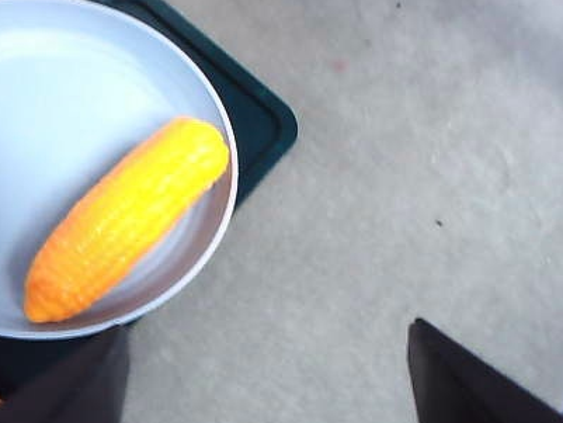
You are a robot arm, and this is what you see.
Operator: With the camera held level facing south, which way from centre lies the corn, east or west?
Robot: east
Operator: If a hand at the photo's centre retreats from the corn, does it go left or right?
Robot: right
